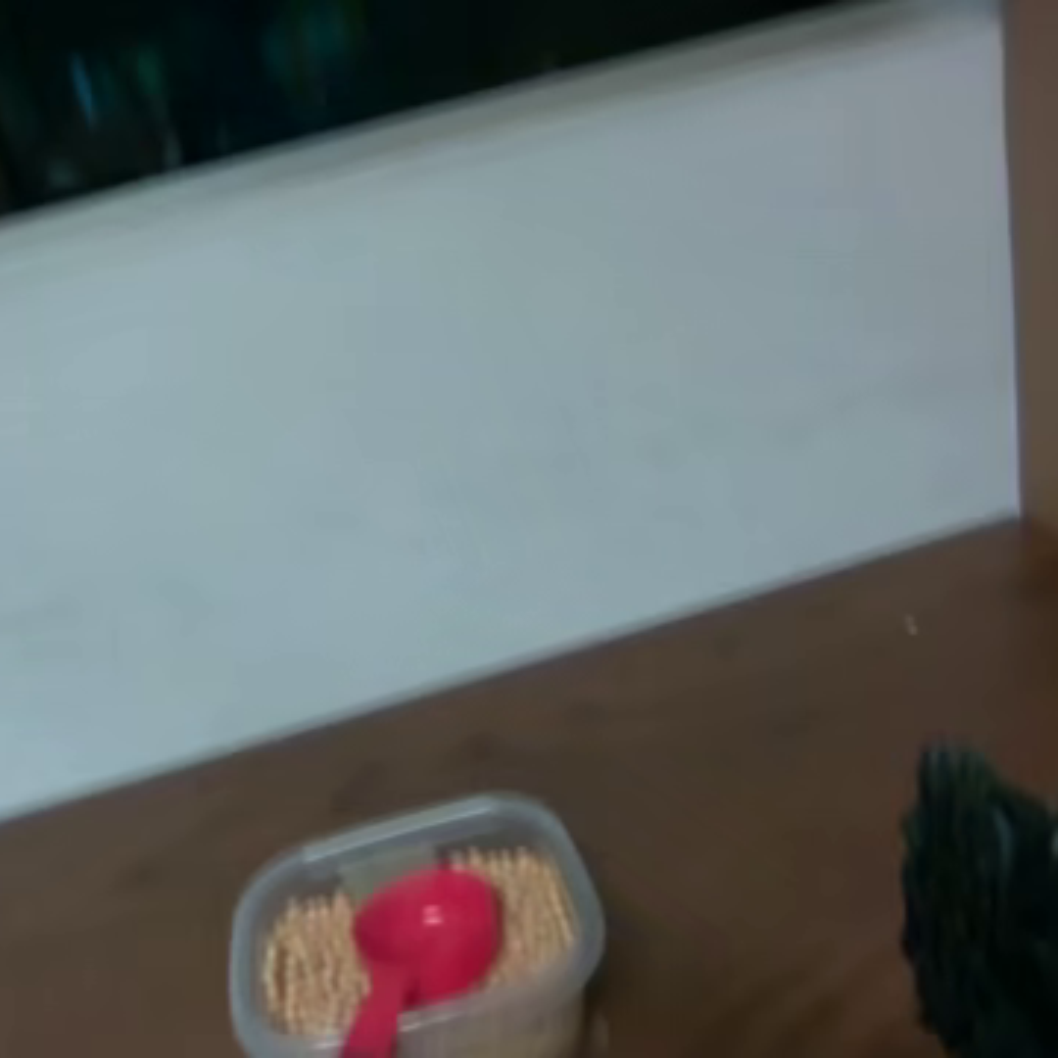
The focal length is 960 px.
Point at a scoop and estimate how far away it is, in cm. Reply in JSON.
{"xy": [430, 915], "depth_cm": 41.1}
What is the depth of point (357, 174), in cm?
57.2
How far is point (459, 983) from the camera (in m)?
0.38
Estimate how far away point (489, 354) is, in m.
0.62
